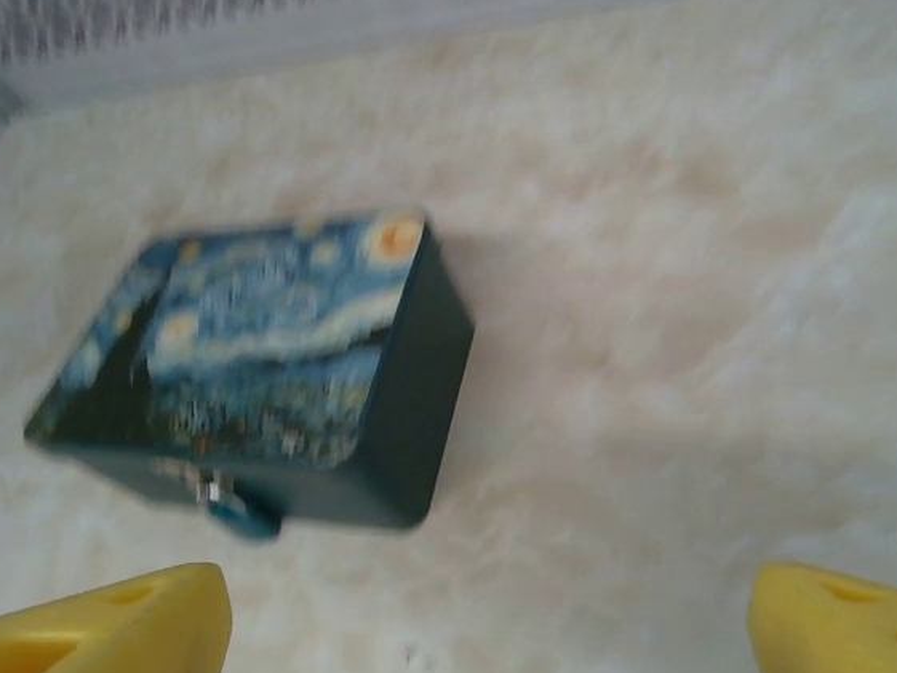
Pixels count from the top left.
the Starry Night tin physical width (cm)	20
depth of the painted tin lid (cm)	27
